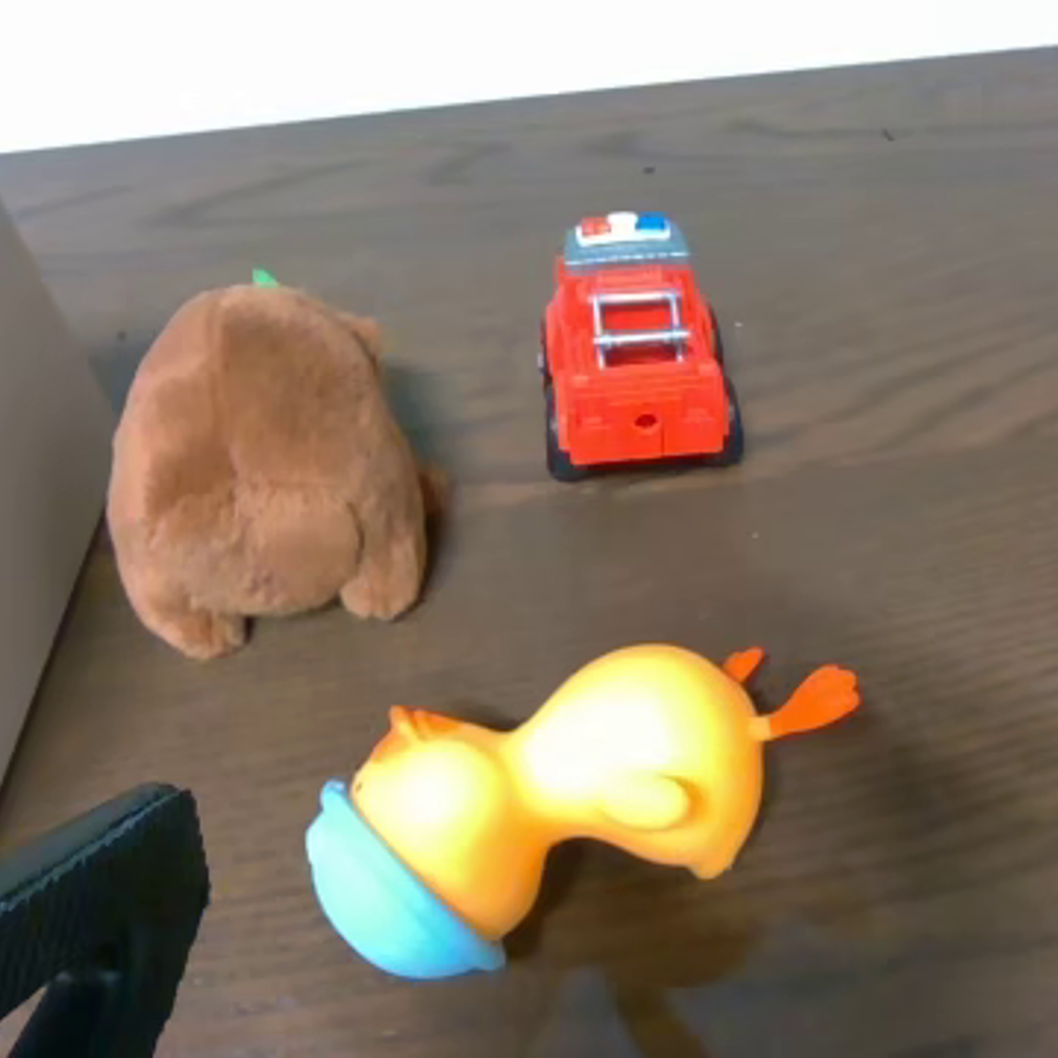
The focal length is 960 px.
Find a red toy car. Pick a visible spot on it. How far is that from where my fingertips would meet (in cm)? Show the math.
Where the fingertips would meet: at (641, 875), depth ≈ 9.5 cm
Red toy car: at (642, 398), depth ≈ 28.9 cm
Forward = object depth - fingertip depth = 28.9 - 9.5 = 19.4 cm
Right of the fingertips ≈ 0.0 cm
Down from the fingertips ≈ -7.3 cm
Distance = √(forward² + right² + down²) = √(19.4² + 0.0² + (-7.3)²) = 20.7 cm
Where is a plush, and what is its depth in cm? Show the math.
Pixel: (277, 495)
Opposite edges: (229, 290), (298, 609)
Apparent size = √((298 - 229)² + (609 - 290)²) = 326 px
Physical size ≈ 9.1 cm
Depth = focal length · physical size / apparent size = 960 · 9.1 / 326 = 26.8 cm
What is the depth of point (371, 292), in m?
0.419
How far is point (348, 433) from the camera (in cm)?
26.1
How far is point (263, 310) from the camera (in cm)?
26.0
